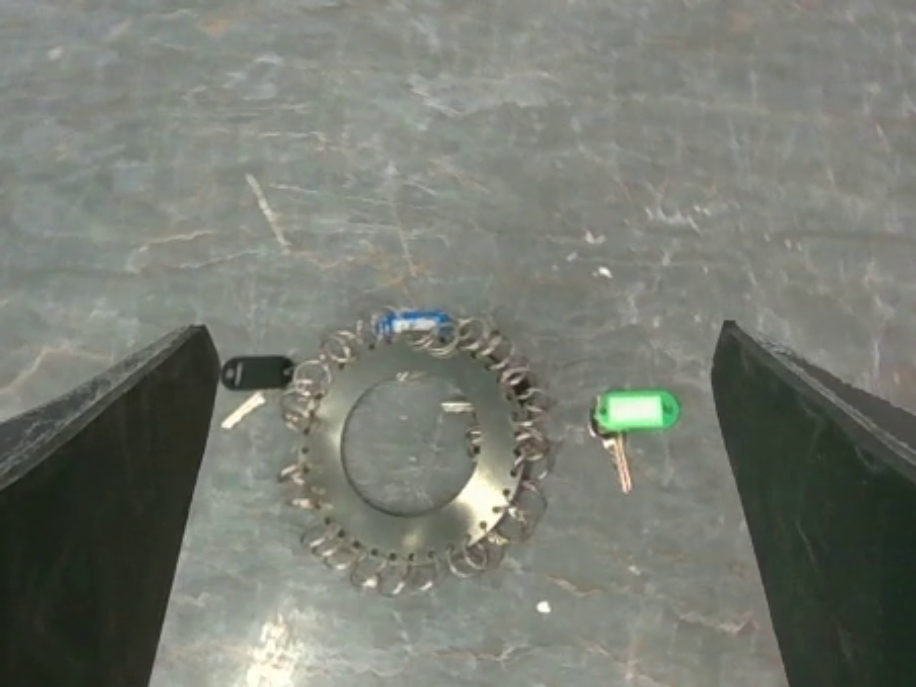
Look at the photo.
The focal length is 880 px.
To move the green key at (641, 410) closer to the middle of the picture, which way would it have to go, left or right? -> left
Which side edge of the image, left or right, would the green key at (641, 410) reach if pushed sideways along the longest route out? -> left
